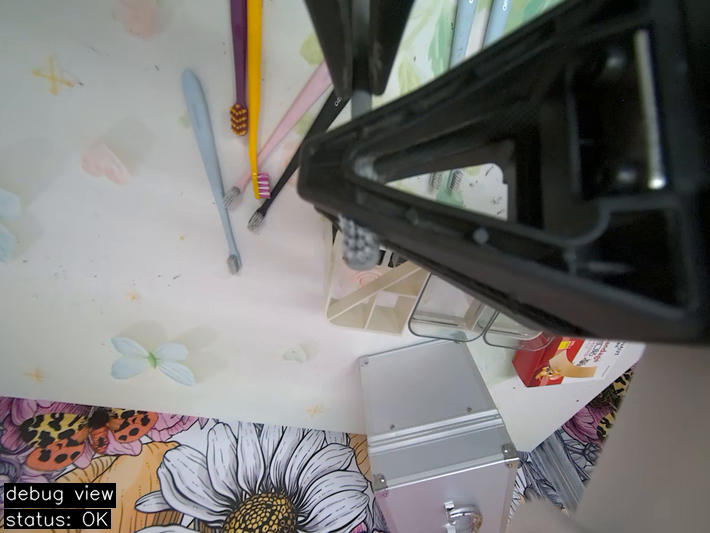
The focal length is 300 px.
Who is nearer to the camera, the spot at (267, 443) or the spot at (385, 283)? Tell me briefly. The spot at (385, 283), I think.
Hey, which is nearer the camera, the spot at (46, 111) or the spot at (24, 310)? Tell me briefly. Should be the spot at (46, 111).
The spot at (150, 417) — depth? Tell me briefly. 19.5 inches, roughly.
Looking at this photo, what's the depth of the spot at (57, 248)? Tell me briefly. Maybe 12.6 inches.
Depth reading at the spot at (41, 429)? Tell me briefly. 17.3 inches, roughly.
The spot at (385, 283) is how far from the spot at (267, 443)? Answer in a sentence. I'd say 17.0 inches.
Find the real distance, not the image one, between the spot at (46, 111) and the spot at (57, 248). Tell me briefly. About 5.2 inches apart.
